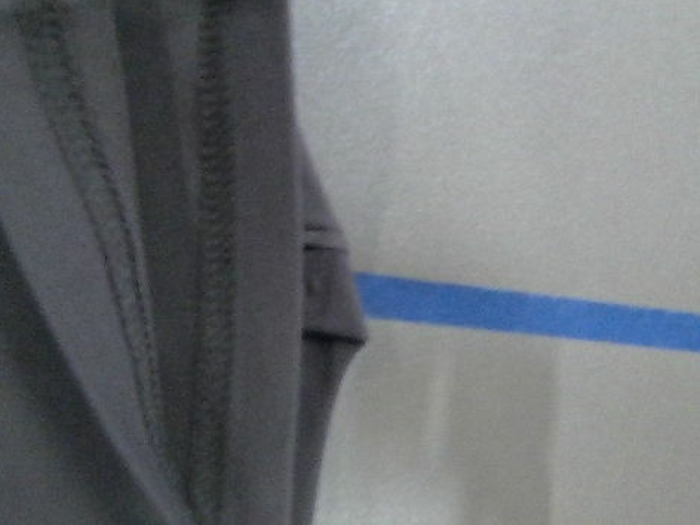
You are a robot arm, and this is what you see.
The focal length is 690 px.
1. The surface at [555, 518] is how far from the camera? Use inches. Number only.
6.6
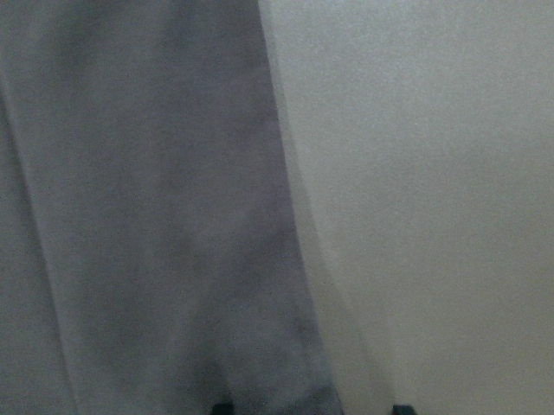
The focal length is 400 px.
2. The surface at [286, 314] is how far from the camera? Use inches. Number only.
6.3
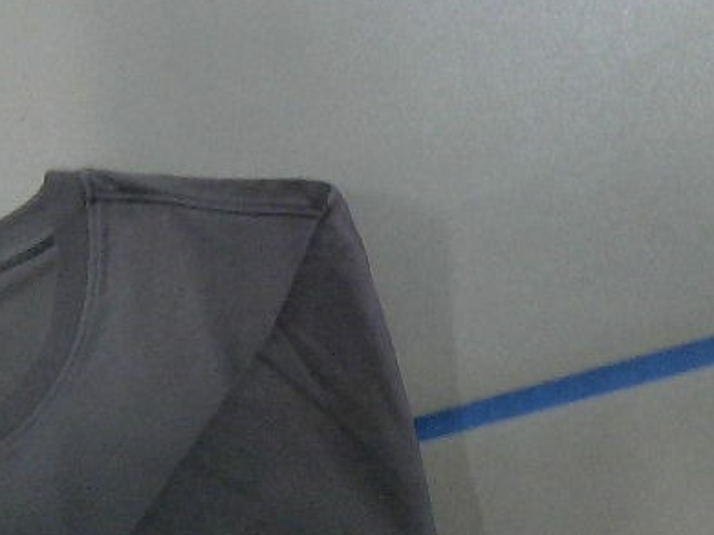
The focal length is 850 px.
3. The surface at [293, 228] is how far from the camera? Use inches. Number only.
13.9
